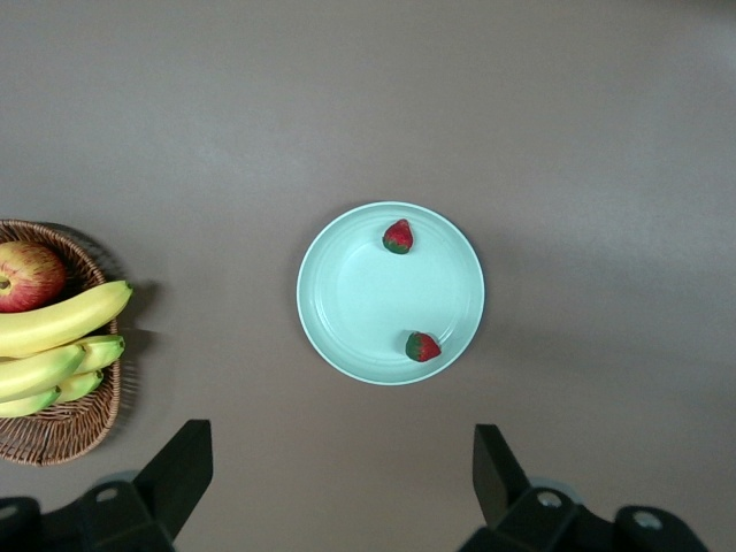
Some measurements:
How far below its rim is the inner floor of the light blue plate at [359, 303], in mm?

20

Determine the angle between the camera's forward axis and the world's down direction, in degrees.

9

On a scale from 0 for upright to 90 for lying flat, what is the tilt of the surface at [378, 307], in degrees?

89

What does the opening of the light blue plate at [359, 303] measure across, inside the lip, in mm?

189

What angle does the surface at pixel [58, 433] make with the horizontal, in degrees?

29

